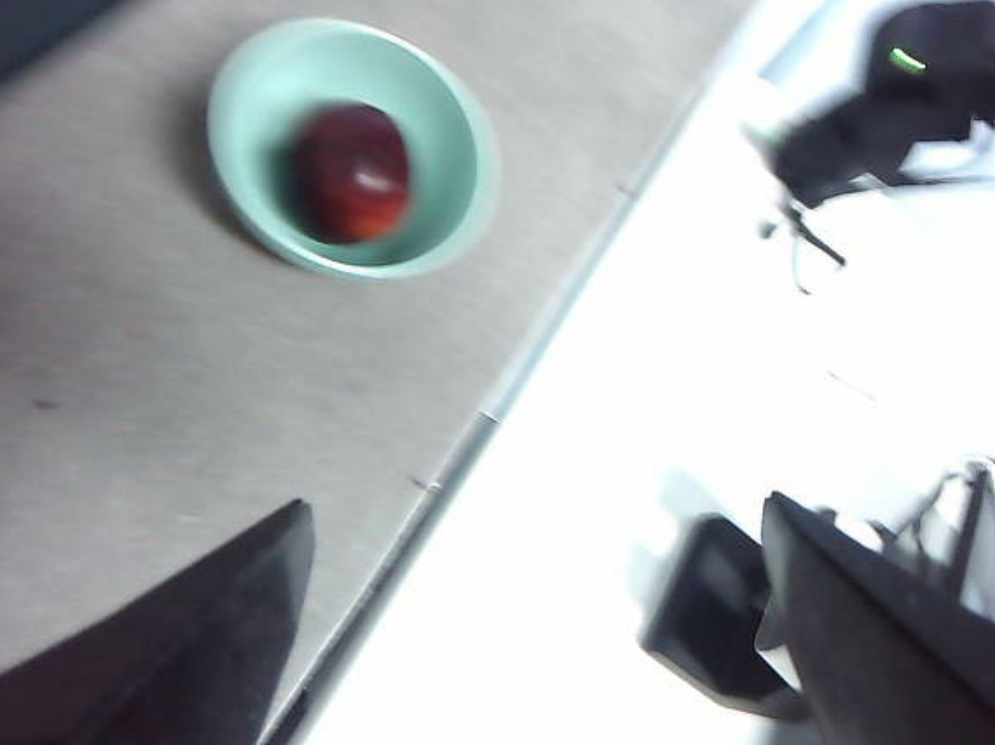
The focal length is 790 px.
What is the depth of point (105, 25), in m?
0.36
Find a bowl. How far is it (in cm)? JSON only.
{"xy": [304, 65], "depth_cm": 36.8}
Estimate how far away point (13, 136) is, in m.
0.34
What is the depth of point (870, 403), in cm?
53.7
